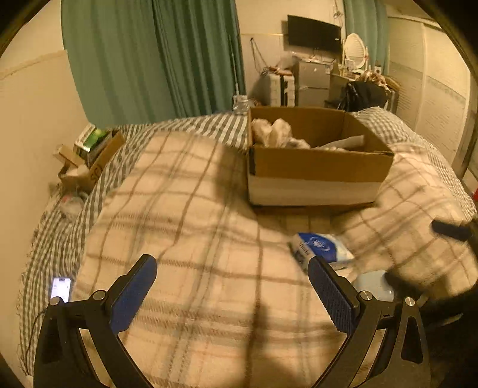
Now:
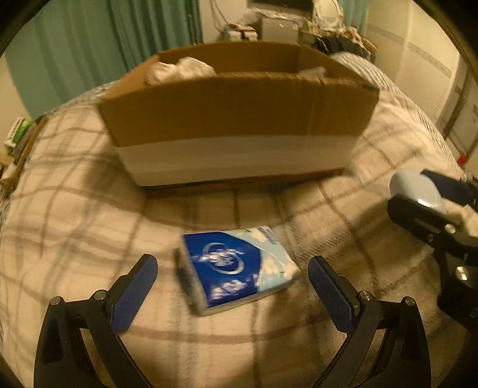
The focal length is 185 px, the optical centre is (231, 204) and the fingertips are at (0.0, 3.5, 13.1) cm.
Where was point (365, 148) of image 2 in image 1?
[386, 188]
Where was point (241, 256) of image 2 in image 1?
[327, 244]
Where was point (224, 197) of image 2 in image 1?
[302, 218]
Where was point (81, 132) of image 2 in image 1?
[191, 156]
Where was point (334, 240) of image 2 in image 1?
[369, 241]
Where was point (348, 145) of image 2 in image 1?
[375, 187]
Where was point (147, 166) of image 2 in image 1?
[267, 192]
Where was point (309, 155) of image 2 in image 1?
[353, 194]
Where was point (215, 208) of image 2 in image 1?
[297, 224]
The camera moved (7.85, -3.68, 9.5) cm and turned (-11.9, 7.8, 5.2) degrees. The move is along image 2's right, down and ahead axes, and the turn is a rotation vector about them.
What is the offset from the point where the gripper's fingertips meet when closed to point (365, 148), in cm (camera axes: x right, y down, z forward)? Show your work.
Match in image 1: (386, 188)
Lens distortion: too large to triangulate
Estimated depth ≈ 16.5 cm
Right of the camera ≈ 15.5 cm
Down from the camera ≈ -6.5 cm
From the fingertips = (right, down, depth) - fingertips = (15.5, -6.5, 16.5) - (0.0, 3.5, 13.1) = (15.5, -10.0, 3.4) cm
Between the fingers? no
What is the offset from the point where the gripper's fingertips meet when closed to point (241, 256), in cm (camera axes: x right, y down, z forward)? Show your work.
Match in image 1: (327, 244)
Lens distortion: large, but it has little effect on this depth
With the camera's turn undone = (327, 244) rotated by (11.9, -7.8, -5.2) degrees = (297, 197)
Parallax in y = 197 - 256 = -59 px
Pixels from centre = 197 - 204 = -7 px
Depth = (focal length × move down - pixels from centre × move ahead) / parallax = (185 × (-3.68) - (-7) × 9.5) / (-59) = (-680.8 - (-66.5)) / (-59) = -614.3 / (-59) = 10.4 cm
Right of the camera ≈ 0.6 cm
Down from the camera ≈ 3.1 cm
From the fingertips = (right, down, depth) - fingertips = (0.6, 3.1, 10.4) - (0.0, 3.5, 13.1) = (0.6, -0.4, -2.7) cm
Between the fingers? maybe
